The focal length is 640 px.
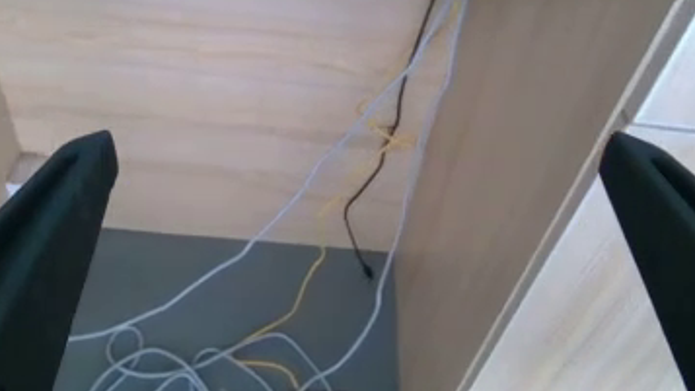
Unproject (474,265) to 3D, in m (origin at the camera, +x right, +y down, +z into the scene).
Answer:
(0.161, 0.089, 0.846)

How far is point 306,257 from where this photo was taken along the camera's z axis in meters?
1.38

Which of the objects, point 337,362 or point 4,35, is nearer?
point 4,35

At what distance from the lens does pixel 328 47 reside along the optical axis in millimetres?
1039

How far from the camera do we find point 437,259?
40.85 inches

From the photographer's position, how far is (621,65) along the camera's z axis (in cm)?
50.7

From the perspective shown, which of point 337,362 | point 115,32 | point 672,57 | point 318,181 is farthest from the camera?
point 318,181

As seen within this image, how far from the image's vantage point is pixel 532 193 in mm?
669

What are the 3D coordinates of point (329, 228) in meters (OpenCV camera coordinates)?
(-0.036, 0.070, 1.371)

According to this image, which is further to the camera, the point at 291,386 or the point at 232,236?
the point at 232,236

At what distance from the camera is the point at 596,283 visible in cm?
63.3

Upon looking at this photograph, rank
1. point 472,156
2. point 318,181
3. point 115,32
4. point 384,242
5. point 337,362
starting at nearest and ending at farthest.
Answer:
point 472,156 < point 115,32 < point 337,362 < point 318,181 < point 384,242

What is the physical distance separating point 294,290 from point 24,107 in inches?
24.28

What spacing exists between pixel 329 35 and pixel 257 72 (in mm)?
142

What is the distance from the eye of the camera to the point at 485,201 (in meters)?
0.82

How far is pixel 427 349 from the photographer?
1055 mm

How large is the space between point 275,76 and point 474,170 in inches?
15.34

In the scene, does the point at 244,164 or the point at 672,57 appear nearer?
the point at 672,57

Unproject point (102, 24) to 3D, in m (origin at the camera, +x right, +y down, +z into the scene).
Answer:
(-0.387, -0.271, 1.010)

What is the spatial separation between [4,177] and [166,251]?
0.35 metres

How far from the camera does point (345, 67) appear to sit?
106.5cm

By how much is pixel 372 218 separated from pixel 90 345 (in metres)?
0.60

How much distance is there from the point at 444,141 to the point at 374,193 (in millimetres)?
283
